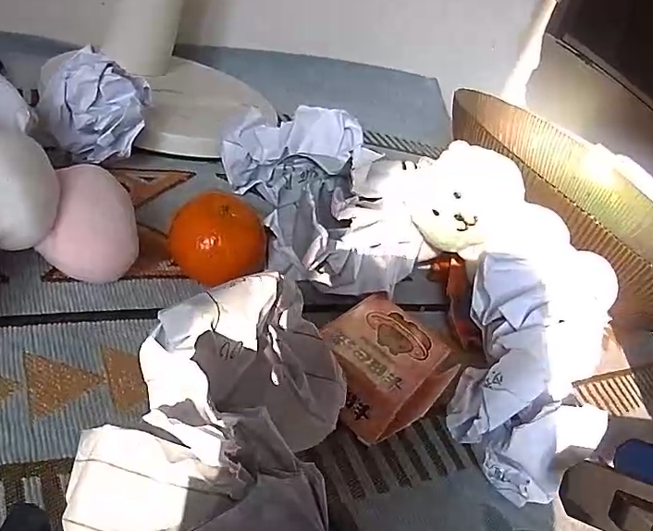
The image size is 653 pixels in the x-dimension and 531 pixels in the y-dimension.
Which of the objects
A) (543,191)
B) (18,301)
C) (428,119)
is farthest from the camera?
(428,119)

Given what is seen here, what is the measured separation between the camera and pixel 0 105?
0.200 m

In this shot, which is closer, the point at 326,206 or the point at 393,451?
the point at 393,451

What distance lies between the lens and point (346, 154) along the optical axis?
0.925 ft

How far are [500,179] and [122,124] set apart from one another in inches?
6.75

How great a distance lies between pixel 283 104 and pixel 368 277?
0.257 m

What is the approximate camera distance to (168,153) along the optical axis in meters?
0.302

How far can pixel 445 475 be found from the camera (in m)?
0.200

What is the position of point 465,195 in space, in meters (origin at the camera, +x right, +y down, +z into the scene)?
(0.058, -0.030, 0.229)

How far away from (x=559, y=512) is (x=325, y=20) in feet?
1.444

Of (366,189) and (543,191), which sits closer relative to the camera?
(366,189)

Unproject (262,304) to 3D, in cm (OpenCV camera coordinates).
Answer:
(-1.6, 1.0, 14.0)

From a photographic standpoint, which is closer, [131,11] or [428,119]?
[131,11]

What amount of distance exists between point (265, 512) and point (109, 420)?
0.086 metres

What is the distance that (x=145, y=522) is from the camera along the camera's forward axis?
0.087m

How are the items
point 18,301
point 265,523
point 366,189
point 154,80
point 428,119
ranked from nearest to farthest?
point 265,523
point 18,301
point 366,189
point 154,80
point 428,119

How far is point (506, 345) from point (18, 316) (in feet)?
0.606

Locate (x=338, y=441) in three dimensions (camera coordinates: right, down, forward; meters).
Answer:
(0.006, 0.060, 0.190)

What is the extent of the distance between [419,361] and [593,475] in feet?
0.263

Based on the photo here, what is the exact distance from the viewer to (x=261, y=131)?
282 mm

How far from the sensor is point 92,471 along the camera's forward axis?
0.096m

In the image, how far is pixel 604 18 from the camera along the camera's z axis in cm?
49.7

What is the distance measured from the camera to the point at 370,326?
218 millimetres
